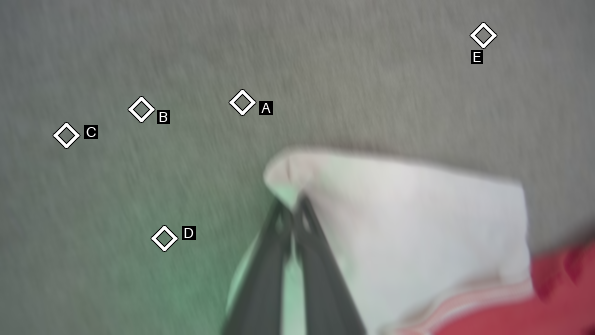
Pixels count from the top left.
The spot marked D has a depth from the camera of ninety-six millimetres.
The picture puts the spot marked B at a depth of eighty-nine millimetres.
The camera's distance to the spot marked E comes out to one hundred fifteen millimetres.
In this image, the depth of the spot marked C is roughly eighty-six millimetres.
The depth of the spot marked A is ninety-seven millimetres.
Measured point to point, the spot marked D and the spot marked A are sixty-six millimetres apart.
